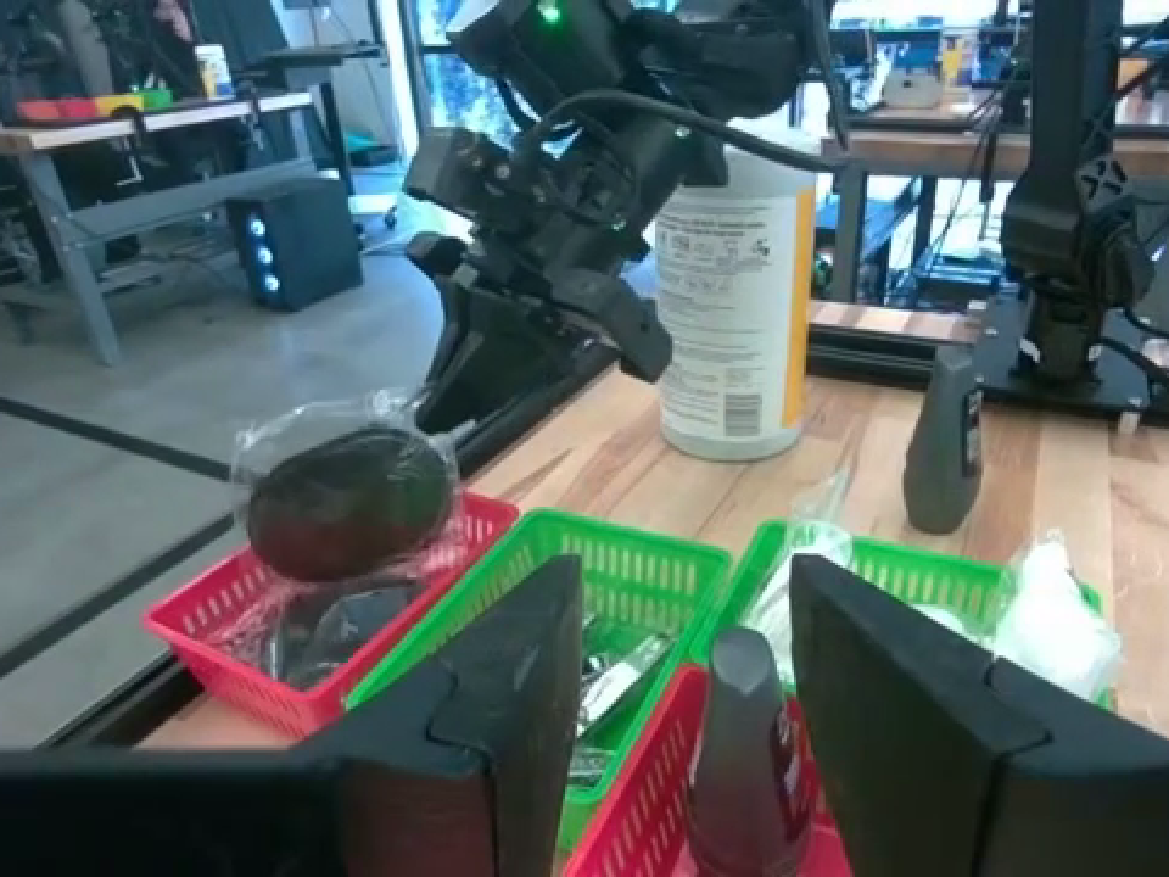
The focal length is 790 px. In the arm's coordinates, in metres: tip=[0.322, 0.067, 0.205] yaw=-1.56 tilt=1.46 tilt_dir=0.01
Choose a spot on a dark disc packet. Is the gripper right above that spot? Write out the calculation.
Dark disc packet: pixel (347, 498)
Where the gripper would land: below the picture
Error right in the picture ≈ -0.145 m
Error up in the picture ≈ 0.226 m
Picture right, in the arm's axes = (cos(yaw), sin(yaw)) = (cos(-1.56), sin(-1.56)) = (0.011, -1.000)
Picture up, in the arm's axes = (-sin(yaw), cos(yaw)) = (1.000, 0.011)
Move = error right × picture right + error up × picture up = -0.145 × (0.011, -1.000) + 0.226 × (1.000, 0.011) = (0.224, 0.147) m
Target = tip + move = (0.322, 0.067) + (0.224, 0.147) = (0.546, 0.214) m
Distance to move = √(0.224² + 0.147²) = 0.268 m
Lined up (within 0.02 m)? 0.268 ≥ 0.02, so no
